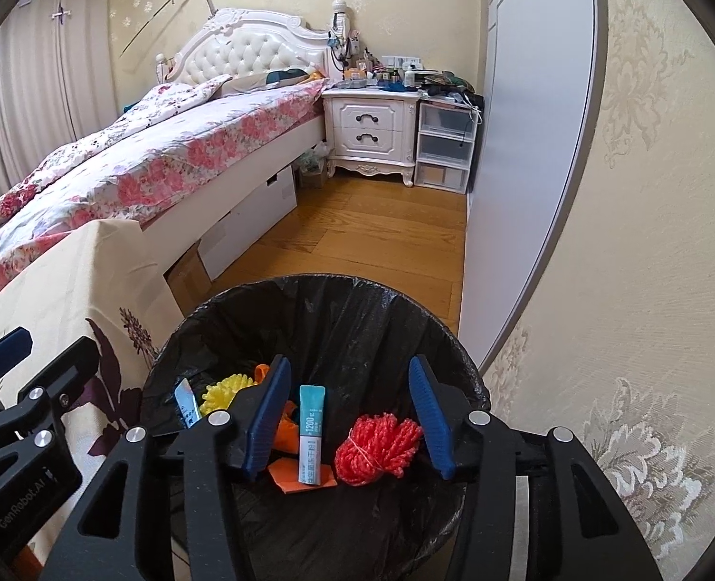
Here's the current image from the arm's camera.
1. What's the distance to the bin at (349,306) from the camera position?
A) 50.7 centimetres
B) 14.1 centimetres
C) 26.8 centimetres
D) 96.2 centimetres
C
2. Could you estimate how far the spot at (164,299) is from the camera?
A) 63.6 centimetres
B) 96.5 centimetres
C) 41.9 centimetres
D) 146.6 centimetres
C
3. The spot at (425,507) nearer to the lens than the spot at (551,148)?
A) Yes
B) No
A
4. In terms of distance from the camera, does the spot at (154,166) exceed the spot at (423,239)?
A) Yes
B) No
B
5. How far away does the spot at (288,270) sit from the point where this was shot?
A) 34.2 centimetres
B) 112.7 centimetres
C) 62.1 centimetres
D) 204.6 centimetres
B
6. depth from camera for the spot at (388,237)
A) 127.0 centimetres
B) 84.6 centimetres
A
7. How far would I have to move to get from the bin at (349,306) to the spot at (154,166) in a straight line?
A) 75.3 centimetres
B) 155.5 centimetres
A
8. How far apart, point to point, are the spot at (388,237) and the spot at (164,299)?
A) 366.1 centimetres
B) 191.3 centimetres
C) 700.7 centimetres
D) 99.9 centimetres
D
